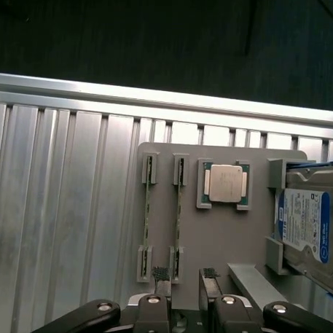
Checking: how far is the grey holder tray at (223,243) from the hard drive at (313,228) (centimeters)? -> 11.8 cm
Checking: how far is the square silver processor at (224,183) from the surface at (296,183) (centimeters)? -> 7.8 cm
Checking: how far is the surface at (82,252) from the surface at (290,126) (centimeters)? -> 30.1 cm
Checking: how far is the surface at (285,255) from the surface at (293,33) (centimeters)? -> 124.3 cm
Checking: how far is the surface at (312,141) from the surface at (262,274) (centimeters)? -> 17.6 cm
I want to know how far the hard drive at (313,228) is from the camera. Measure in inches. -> 9.9 in
